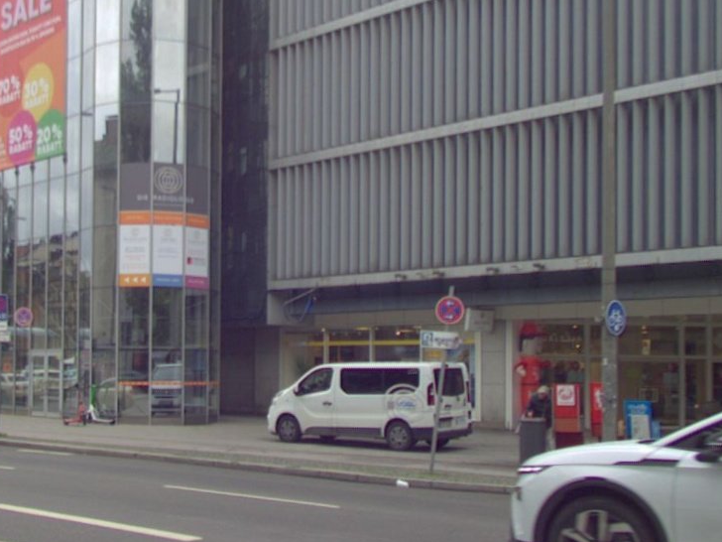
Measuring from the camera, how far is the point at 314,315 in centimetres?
3412

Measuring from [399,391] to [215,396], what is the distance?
1064 cm

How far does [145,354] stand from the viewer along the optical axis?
33.2 metres

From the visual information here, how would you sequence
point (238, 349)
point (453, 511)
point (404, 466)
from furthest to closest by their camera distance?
1. point (238, 349)
2. point (404, 466)
3. point (453, 511)

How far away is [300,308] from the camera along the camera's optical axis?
1315 inches

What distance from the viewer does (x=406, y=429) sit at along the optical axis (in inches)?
883

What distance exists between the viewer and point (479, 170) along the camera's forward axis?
29.4 meters

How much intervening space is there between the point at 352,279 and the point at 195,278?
15.8 feet

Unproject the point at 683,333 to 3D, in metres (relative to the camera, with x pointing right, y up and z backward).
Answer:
(10.41, -2.08, -35.47)

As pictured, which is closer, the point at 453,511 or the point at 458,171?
the point at 453,511

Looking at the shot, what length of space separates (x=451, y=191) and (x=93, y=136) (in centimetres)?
1107

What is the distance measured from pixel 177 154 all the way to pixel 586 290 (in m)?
12.5

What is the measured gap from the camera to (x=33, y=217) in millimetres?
32783

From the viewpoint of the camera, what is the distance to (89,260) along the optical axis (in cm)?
3101

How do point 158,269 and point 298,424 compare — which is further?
point 158,269

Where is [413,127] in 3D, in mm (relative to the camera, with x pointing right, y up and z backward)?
(1403, 4053, -30118)

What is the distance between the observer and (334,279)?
31341 mm

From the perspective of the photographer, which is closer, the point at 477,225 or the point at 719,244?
the point at 719,244

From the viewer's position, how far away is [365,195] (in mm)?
31195

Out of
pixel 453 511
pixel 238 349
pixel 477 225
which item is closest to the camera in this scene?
pixel 453 511

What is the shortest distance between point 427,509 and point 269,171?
22.8 metres

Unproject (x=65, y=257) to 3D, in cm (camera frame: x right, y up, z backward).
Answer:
(-965, 48, -3158)

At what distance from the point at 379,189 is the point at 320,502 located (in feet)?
66.4
